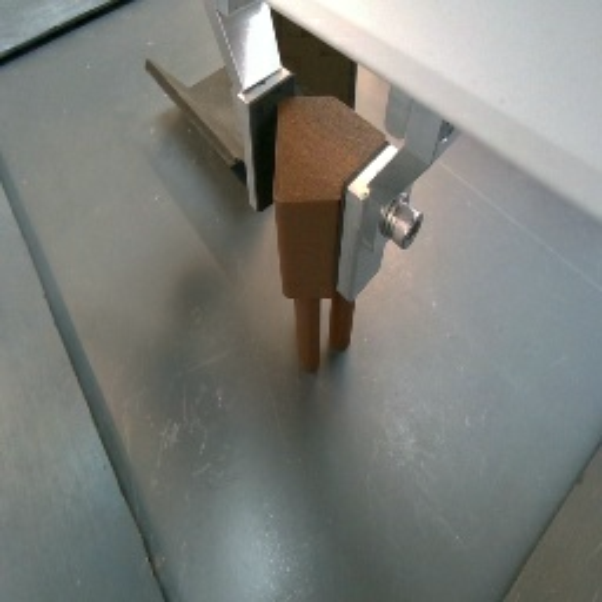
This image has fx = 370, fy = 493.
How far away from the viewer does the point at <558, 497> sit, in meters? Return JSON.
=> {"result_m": 0.163}
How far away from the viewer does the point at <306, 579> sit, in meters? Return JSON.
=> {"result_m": 0.155}
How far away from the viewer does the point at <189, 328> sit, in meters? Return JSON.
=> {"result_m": 0.213}
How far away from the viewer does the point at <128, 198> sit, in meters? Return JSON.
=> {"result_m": 0.264}
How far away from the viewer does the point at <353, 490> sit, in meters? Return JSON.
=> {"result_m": 0.170}
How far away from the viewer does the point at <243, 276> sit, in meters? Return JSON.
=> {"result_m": 0.227}
